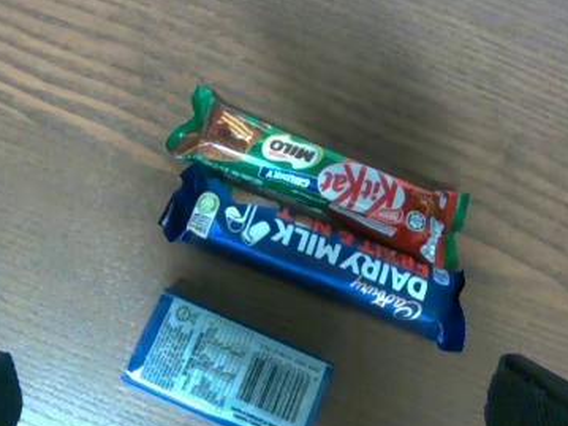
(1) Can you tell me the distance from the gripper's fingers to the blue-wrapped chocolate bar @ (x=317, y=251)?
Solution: approx. 132 mm
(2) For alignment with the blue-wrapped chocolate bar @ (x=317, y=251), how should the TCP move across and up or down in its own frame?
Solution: right 30 mm / down 46 mm
